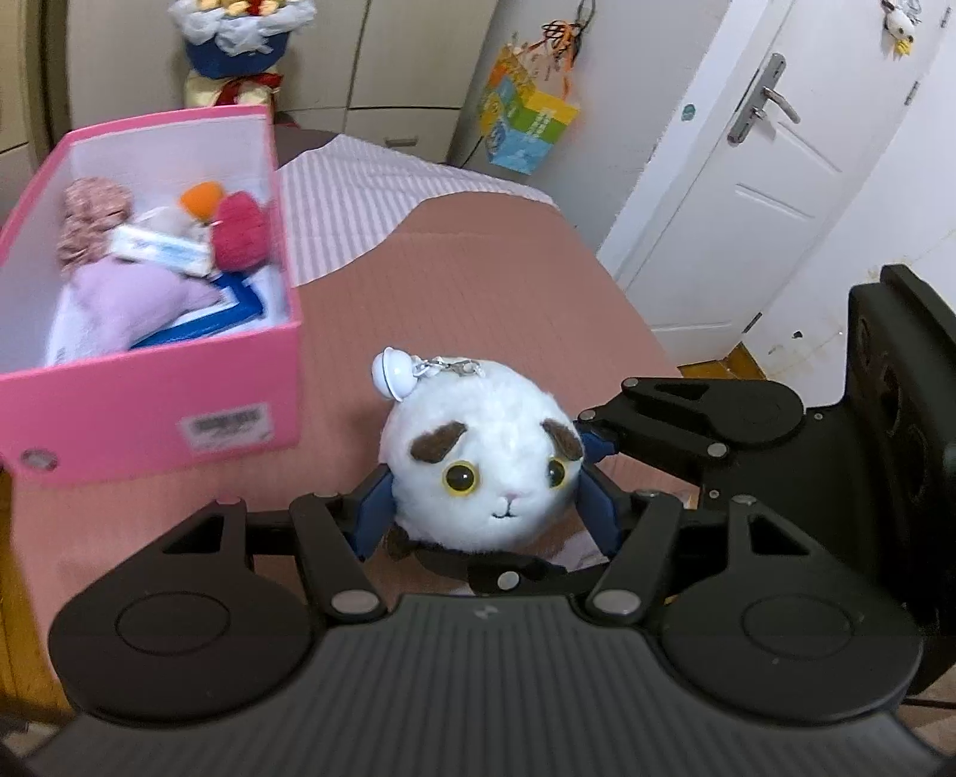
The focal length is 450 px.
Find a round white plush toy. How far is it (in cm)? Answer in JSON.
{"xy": [483, 454], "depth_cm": 13.7}
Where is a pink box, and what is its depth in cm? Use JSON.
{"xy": [144, 411], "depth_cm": 16.7}
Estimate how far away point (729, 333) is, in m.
1.42
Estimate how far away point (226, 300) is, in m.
0.28
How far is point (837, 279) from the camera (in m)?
1.13
